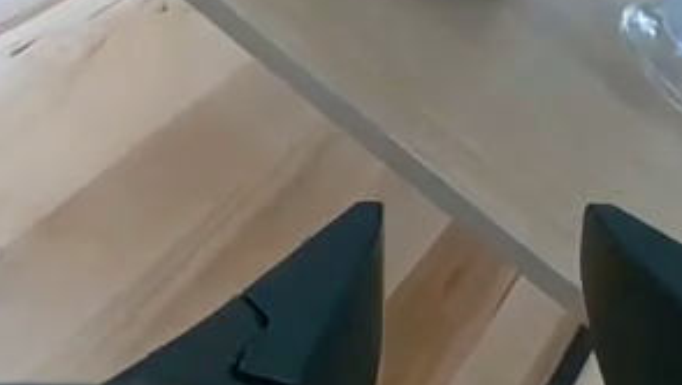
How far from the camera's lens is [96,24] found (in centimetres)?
39.7

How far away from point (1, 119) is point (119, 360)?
0.414 ft

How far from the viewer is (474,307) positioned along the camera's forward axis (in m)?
0.367

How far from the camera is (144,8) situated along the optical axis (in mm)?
409

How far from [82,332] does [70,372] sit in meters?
0.016

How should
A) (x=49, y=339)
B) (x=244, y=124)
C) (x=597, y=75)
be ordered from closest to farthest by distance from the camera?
(x=597, y=75) < (x=49, y=339) < (x=244, y=124)

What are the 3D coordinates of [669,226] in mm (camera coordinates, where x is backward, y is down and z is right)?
(-226, 11, 102)

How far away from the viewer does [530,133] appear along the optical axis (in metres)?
0.231

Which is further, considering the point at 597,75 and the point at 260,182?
the point at 260,182

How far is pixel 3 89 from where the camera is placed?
36.6cm

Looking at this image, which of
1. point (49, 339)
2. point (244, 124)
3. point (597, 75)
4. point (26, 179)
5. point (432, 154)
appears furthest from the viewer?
point (244, 124)

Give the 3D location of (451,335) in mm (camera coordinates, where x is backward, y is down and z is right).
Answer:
(-357, 66, 52)

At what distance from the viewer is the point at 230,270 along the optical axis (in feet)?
1.141

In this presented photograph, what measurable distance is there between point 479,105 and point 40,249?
0.202 metres

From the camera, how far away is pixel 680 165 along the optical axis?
240 mm

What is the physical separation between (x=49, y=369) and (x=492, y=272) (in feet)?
0.661

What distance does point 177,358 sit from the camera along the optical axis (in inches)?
2.62

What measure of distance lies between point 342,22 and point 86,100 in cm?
18.4

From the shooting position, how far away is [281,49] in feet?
0.733

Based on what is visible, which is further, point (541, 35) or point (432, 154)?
point (541, 35)

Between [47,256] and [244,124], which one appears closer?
[47,256]

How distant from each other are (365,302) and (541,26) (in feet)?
0.648

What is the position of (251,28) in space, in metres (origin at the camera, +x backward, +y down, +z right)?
(-0.226, -0.049, -0.026)
